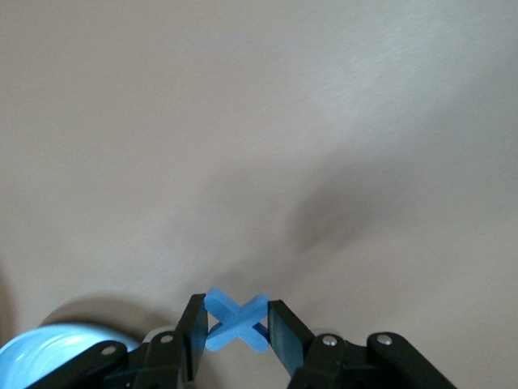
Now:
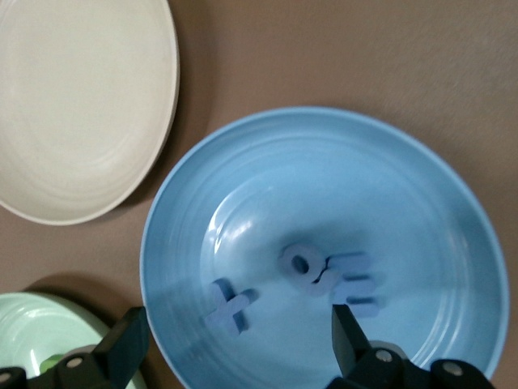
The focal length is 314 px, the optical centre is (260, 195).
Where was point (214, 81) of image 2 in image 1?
out of view
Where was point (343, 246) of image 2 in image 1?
out of view
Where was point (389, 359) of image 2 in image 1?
on the gripper
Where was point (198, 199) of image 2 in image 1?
out of view
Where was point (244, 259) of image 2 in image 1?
out of view
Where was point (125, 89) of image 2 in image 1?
out of view
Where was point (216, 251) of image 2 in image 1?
out of view
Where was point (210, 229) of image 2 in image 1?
out of view
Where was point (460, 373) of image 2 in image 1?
on the gripper
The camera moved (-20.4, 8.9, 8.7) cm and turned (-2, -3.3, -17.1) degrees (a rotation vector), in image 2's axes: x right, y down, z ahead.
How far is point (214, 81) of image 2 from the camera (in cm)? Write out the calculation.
In image 1: out of view, so can't triangulate
Estimated depth ≈ 20.5 cm
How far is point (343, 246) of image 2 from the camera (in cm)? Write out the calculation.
In image 1: out of view, so can't triangulate
Estimated depth ≈ 18.9 cm
